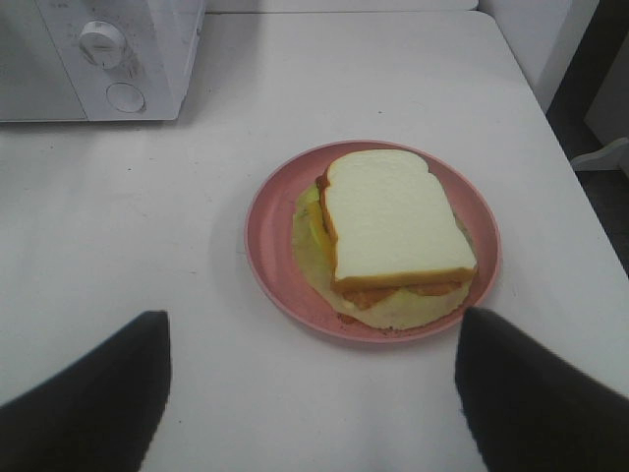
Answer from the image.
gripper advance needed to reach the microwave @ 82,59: 0.38m
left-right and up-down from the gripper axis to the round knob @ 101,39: 0.17m to the left, 0.06m up
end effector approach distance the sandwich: 0.23m
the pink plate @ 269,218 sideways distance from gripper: 0.03m to the left
